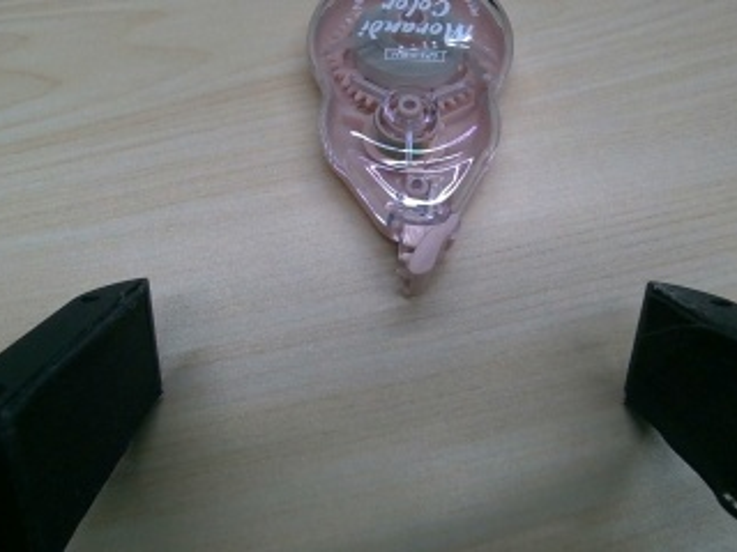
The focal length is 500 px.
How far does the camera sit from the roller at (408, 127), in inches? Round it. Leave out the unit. 4
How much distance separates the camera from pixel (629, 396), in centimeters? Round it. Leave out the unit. 10
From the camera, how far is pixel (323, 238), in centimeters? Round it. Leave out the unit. 11
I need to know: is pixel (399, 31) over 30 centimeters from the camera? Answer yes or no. no
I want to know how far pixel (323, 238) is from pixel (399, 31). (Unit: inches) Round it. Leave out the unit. 2
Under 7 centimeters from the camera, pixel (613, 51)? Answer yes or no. no
